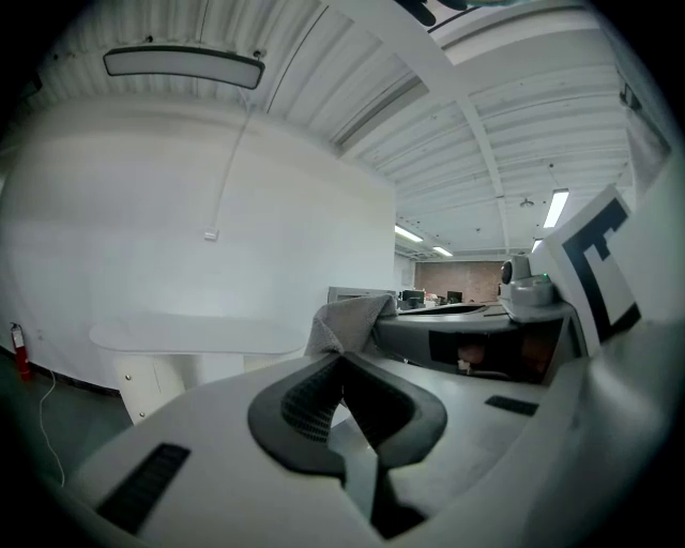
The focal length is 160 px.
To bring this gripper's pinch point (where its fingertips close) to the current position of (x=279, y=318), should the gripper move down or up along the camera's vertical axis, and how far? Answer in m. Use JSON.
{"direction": "down", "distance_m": 0.324}

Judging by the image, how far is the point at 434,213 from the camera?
9.916 feet

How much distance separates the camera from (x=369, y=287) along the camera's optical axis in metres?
1.902

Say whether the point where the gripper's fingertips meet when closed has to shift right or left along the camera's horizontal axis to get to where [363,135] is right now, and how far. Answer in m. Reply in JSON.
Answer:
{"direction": "right", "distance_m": 0.207}

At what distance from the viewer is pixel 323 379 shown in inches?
3.36

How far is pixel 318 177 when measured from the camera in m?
1.482

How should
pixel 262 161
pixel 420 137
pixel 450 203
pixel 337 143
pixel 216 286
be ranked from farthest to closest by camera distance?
pixel 450 203 → pixel 337 143 → pixel 420 137 → pixel 262 161 → pixel 216 286

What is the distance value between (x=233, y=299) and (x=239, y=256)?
1.071 ft

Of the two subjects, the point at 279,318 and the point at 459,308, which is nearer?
the point at 459,308

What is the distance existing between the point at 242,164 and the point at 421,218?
3.533 m

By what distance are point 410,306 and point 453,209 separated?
2091 millimetres

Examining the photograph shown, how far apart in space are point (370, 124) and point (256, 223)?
140.6 centimetres

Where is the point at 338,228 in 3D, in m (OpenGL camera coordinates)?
(-0.030, 0.467, -1.633)

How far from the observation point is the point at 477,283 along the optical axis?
15.037 ft

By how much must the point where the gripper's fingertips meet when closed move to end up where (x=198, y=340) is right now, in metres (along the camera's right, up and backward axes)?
(-0.717, -0.280, -0.504)

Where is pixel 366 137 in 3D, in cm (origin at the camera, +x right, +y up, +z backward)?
(24.3, 133.1, -129.8)

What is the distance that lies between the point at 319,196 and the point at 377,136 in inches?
32.69

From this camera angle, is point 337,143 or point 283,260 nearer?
point 283,260

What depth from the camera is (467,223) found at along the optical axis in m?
3.032

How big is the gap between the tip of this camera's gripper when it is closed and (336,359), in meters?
0.016

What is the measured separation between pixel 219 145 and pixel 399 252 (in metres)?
5.577

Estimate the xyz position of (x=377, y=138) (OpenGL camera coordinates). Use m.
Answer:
(0.348, 1.326, -1.297)

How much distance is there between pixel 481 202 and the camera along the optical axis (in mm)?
2191

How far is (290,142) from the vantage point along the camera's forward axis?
129.1 centimetres

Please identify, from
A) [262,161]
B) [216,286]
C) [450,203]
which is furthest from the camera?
[450,203]

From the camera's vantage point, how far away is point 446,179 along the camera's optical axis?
76.02 inches

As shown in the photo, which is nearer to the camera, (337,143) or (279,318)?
(279,318)
